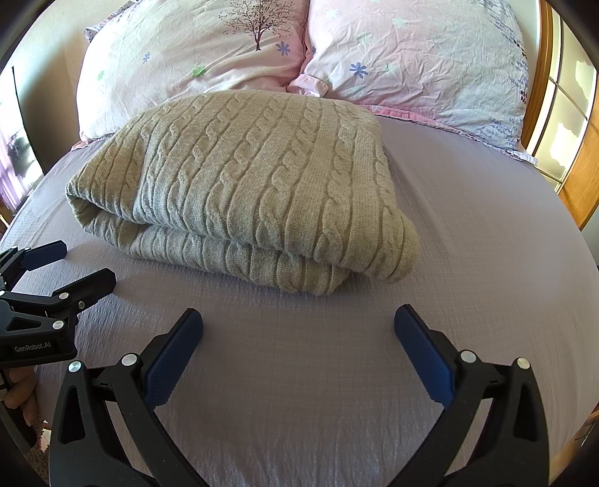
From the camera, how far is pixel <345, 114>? About 6.4 inches.
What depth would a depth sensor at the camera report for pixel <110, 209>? About 4.4 inches.
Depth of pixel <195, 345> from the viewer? About 3.6 inches.
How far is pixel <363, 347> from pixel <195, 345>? About 3.1 inches.
